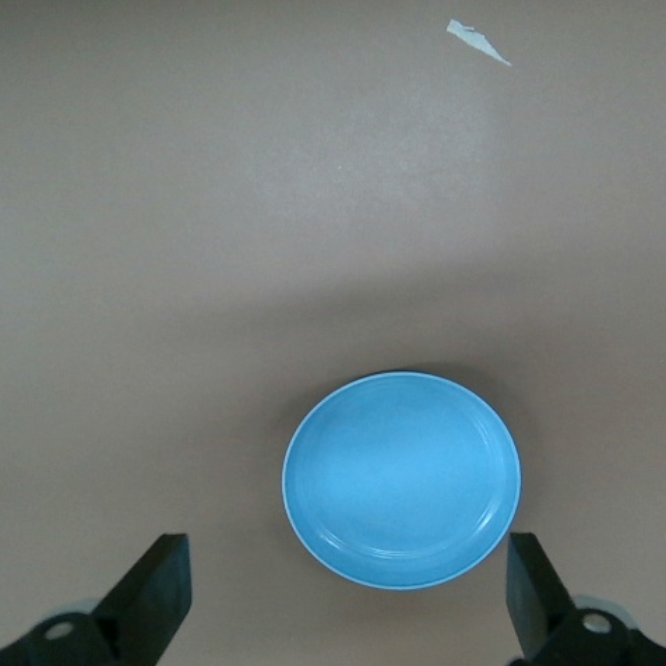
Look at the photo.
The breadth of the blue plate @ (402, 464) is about 19.9 centimeters.
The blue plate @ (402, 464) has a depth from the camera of 46.9 centimeters.
